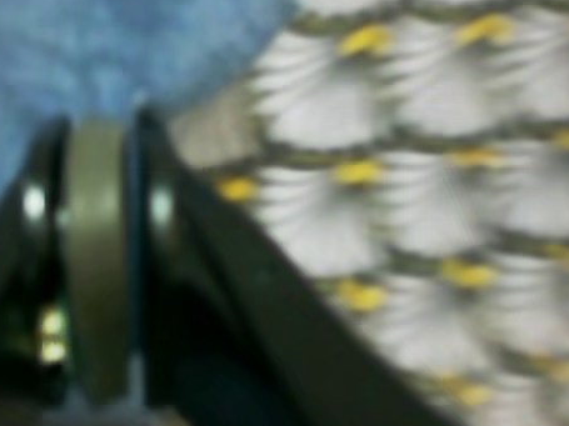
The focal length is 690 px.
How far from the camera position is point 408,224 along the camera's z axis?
0.164 metres

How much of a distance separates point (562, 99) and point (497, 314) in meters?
0.052

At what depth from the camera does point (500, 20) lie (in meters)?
0.163

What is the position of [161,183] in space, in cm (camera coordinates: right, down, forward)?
(-1.7, -0.4, 9.4)

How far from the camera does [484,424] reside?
0.188 meters

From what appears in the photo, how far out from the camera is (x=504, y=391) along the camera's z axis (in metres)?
0.188

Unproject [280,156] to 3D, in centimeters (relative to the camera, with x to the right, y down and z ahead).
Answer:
(-0.2, -1.2, 14.7)

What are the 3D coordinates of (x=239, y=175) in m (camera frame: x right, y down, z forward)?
(-0.010, -0.008, 0.144)

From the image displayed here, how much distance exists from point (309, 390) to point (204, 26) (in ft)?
0.280

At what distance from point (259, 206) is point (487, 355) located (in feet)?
0.239

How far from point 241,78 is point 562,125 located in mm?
79

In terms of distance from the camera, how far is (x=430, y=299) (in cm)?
17.2

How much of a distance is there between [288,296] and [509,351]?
0.121m

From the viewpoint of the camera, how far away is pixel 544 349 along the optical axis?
0.190 m

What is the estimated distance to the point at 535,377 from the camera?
0.191 metres

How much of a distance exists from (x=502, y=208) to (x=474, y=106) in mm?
26

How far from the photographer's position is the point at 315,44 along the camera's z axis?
0.145 metres

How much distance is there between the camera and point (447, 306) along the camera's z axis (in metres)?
0.174
